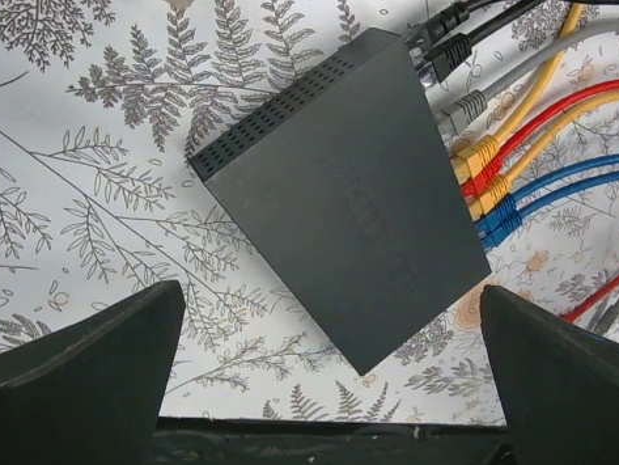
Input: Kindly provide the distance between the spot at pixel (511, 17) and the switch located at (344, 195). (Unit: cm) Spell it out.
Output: eleven centimetres
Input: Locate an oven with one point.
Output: not visible
